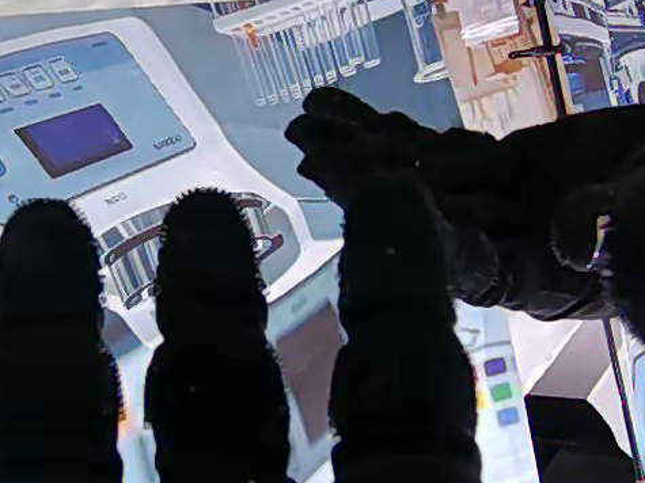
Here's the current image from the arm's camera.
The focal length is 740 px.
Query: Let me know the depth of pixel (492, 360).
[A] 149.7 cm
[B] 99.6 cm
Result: [A] 149.7 cm
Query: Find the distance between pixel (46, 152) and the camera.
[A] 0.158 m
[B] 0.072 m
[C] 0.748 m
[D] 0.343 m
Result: [C] 0.748 m
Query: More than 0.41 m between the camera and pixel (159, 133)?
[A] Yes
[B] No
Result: [A] Yes
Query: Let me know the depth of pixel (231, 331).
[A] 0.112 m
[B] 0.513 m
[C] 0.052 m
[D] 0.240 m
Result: [A] 0.112 m
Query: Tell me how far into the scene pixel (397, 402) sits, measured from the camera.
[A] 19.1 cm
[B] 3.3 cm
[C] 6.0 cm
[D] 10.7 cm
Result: [D] 10.7 cm
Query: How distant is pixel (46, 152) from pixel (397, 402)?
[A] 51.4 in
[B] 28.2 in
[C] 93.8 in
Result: [B] 28.2 in
